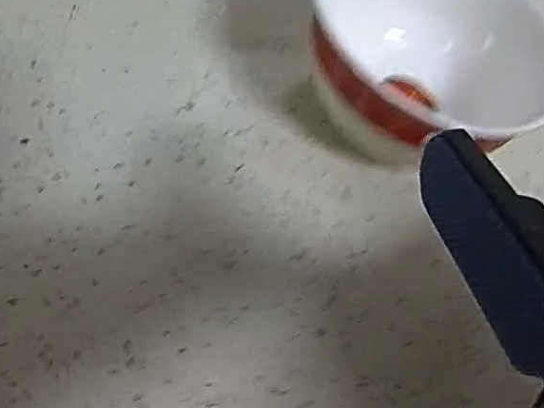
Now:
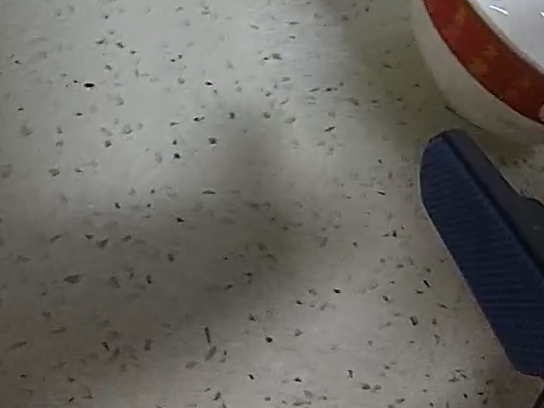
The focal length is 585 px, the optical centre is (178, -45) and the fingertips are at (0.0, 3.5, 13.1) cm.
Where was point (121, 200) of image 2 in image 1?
[51, 236]
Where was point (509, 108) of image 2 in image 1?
[395, 142]
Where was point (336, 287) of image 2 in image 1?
[244, 304]
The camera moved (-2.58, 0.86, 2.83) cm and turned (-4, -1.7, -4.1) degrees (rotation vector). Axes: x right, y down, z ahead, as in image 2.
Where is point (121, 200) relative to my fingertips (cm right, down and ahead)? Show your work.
Same point in image 1: (51, 236)
Lens distortion: too large to triangulate
Depth ≈ 14.8 cm
Right of the camera ≈ -1.6 cm
Down from the camera ≈ 6.6 cm
Offset = (right, down, depth) − fingertips = (-1.6, 6.6, 14.8) − (0.0, 3.5, 13.1) = (-1.6, 3.1, 1.7) cm
Between the fingers? no
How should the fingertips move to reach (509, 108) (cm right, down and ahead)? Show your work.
Same point in image 1: (395, 142)
Lens distortion: too large to triangulate
Depth ≈ 14.6 cm
Right of the camera ≈ 9.6 cm
Down from the camera ≈ 4.4 cm
Offset = (right, down, depth) − fingertips = (9.6, 4.4, 14.6) − (0.0, 3.5, 13.1) = (9.6, 0.9, 1.5) cm
Between the fingers? no
